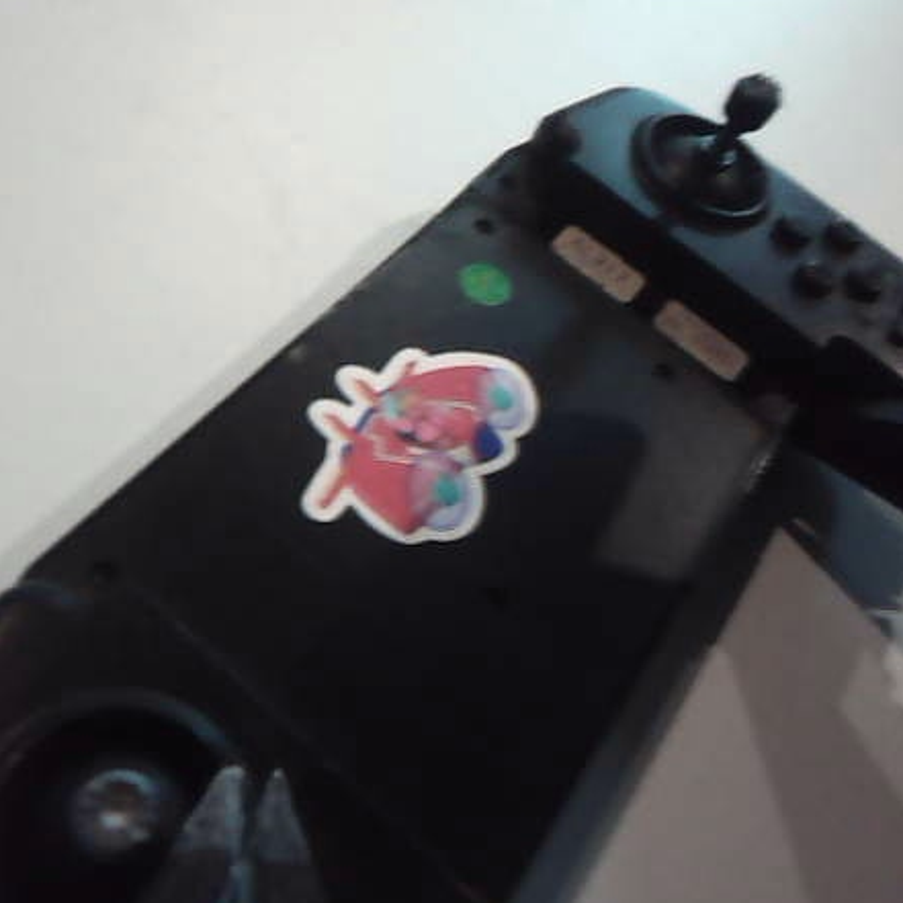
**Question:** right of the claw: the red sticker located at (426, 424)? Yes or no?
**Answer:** Yes

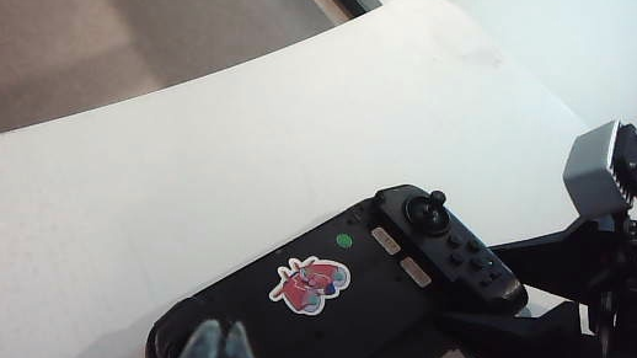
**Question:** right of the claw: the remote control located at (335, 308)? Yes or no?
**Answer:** Yes

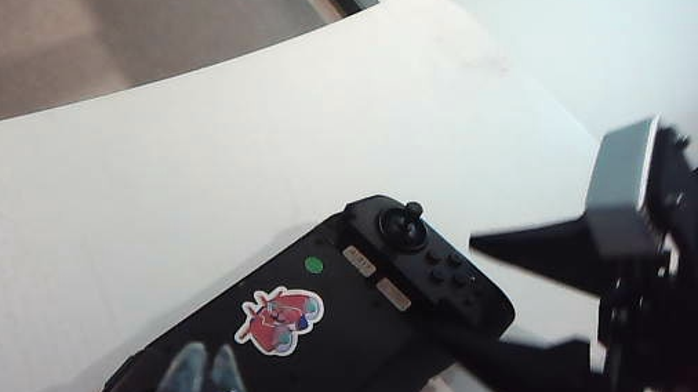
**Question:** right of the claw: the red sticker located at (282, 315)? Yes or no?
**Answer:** Yes

